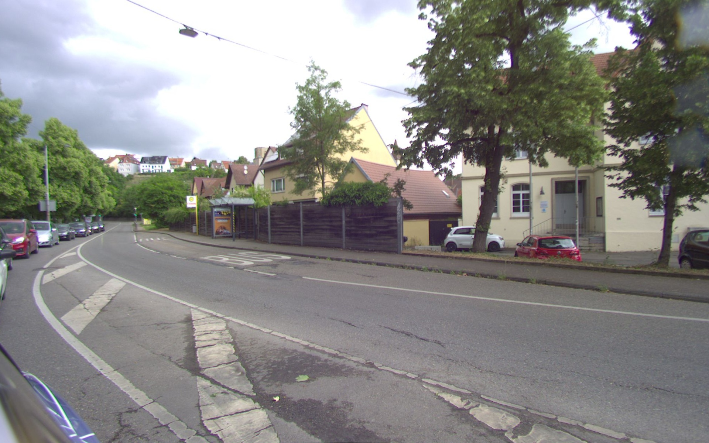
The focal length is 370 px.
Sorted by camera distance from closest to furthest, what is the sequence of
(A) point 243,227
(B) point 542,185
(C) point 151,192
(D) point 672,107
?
(D) point 672,107, (B) point 542,185, (A) point 243,227, (C) point 151,192

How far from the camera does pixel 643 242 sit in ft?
63.3

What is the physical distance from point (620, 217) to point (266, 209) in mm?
19218

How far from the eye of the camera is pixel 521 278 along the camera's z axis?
8.51 metres

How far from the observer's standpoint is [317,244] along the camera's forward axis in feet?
56.2

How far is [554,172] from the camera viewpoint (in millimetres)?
22990

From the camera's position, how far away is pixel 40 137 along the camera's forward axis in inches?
1985

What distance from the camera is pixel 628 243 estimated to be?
19.5 meters

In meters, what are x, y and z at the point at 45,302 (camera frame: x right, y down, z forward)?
(-5.60, 1.47, 6.79)

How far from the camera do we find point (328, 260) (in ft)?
43.4

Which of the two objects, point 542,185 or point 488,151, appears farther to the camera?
point 542,185

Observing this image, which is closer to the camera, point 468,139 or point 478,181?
point 468,139

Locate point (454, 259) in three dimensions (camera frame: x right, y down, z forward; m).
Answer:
(3.35, 1.21, 11.67)

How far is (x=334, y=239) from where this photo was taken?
641 inches

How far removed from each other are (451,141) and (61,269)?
1468 cm

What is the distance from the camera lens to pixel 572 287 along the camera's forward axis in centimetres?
760

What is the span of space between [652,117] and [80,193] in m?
64.3

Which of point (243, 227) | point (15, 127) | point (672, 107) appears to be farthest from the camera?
point (15, 127)

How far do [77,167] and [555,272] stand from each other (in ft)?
192

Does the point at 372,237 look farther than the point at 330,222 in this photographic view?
No

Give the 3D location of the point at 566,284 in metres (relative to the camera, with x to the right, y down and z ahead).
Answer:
(4.65, 1.33, 7.87)

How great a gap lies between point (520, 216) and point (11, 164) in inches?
1742

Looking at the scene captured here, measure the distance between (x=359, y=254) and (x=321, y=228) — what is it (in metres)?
3.53
